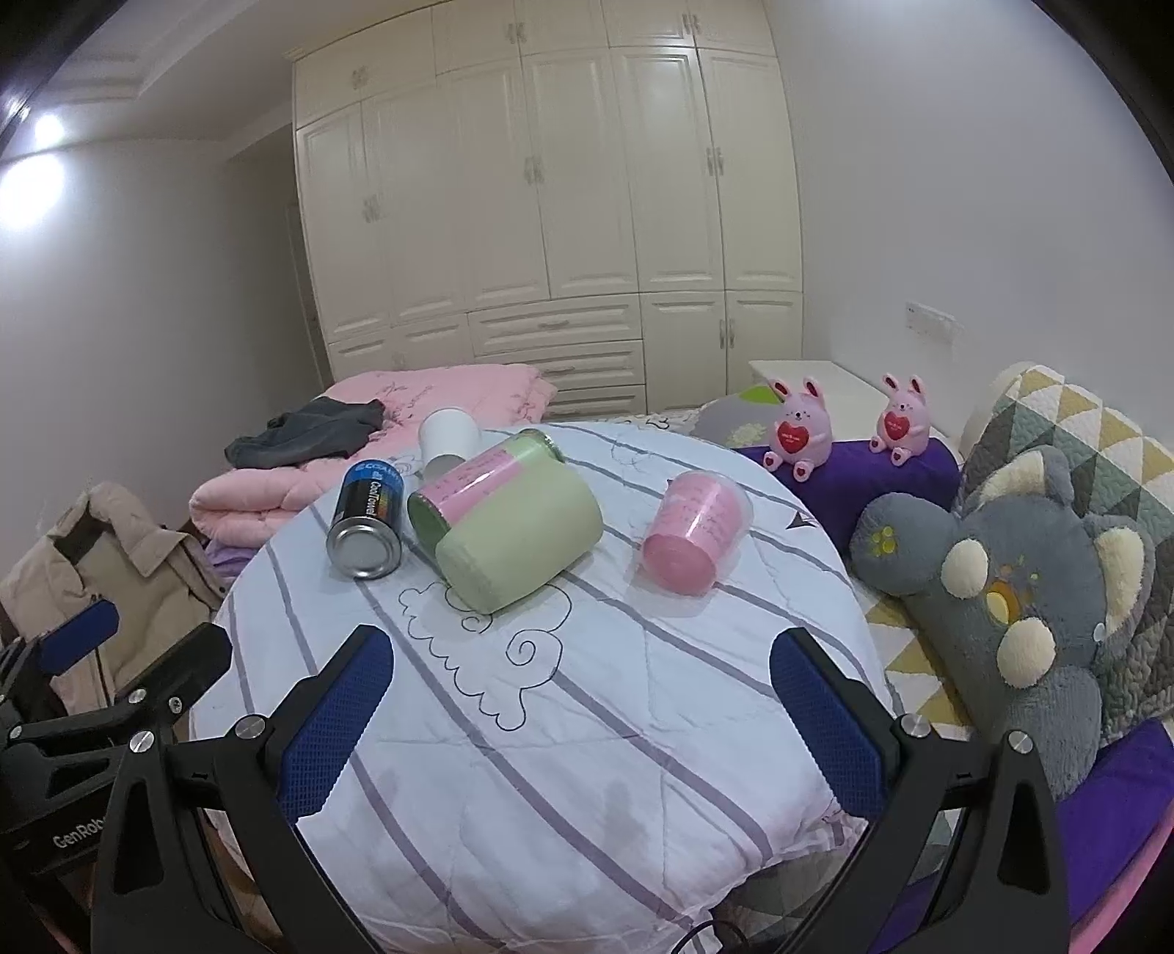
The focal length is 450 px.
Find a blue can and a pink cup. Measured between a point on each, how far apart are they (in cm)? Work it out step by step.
Blue can: pixel (365, 548), depth ≈ 33.5 cm
Pink cup: pixel (703, 521), depth ≈ 28.5 cm
Offset in the image plane ≈ 25.3 cm
Depth offset = 33.5 − 28.5 = 5.0 cm
Straight-line distance = √(offset in the image plane² + depth offset²) = √(25.3² + 5.0²) = 25.8 cm
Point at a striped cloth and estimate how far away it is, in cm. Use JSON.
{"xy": [569, 770], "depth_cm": 19.8}
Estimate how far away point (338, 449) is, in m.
1.009
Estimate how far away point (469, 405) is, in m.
1.280
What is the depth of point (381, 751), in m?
0.210
